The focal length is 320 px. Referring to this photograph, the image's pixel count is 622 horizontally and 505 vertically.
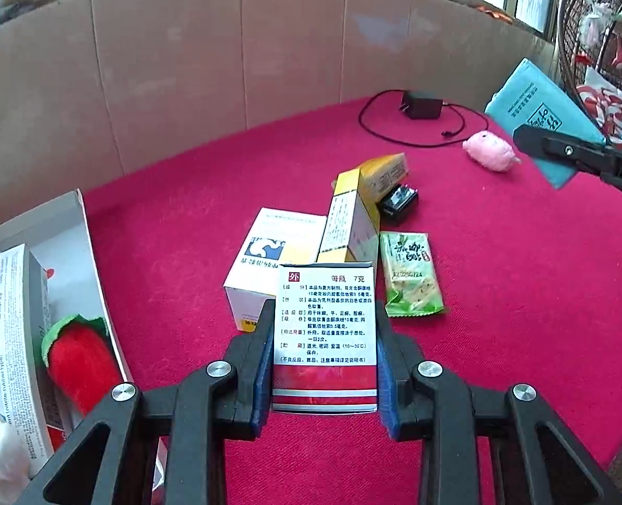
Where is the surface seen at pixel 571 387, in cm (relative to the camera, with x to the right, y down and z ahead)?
(20.5, 11.2, 17.6)

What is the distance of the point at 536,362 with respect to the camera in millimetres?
197

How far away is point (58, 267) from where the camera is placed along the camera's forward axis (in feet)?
0.80

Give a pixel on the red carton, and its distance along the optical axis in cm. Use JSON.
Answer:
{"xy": [324, 336], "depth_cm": 9.6}

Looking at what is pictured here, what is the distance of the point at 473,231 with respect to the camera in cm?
30.6

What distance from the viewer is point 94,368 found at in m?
0.15

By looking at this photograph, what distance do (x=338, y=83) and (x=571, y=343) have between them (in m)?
0.53

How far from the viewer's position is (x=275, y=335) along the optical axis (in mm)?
97

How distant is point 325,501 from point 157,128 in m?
0.43

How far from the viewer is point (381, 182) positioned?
29.5 cm

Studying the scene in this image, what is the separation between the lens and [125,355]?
0.20m

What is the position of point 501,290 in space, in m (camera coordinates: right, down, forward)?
(0.170, 0.036, 0.250)

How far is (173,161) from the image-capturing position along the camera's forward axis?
39.1 centimetres

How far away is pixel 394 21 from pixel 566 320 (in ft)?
1.99

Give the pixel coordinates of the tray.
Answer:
(81, 227)

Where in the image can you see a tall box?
[22,347]

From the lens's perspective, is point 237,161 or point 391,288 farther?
point 237,161

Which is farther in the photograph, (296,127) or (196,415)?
(296,127)

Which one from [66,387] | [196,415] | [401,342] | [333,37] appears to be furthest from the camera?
[333,37]

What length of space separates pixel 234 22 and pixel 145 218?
0.929 ft
